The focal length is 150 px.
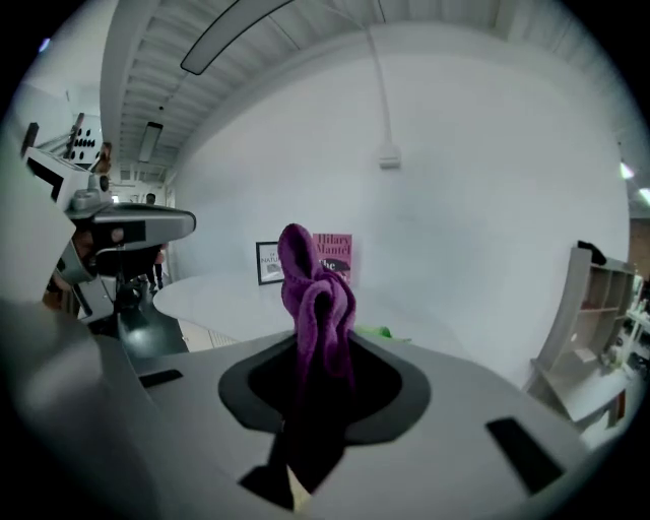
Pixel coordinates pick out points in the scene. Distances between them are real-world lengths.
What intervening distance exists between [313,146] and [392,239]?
0.60 m

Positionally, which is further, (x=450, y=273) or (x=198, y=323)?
(x=450, y=273)

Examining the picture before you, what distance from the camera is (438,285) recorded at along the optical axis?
52.7 cm

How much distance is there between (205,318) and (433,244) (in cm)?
81.2

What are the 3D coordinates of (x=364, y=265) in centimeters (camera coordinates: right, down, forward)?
(16.6, 3.1, 65.3)

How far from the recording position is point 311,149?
69.1cm

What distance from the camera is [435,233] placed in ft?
1.68

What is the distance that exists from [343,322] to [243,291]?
1.982 feet

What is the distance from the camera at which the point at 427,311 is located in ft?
1.82

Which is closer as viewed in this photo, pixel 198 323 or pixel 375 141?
pixel 198 323

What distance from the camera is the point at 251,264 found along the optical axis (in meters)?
0.98

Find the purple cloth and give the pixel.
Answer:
[317, 296]

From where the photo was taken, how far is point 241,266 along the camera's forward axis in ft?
3.40

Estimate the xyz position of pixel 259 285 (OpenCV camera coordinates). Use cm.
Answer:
(-30.3, 12.6, 66.2)

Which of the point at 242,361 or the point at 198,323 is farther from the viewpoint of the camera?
the point at 198,323

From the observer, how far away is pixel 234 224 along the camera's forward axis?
1.03 m

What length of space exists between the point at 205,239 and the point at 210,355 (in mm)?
1663

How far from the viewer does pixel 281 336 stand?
0.09 m
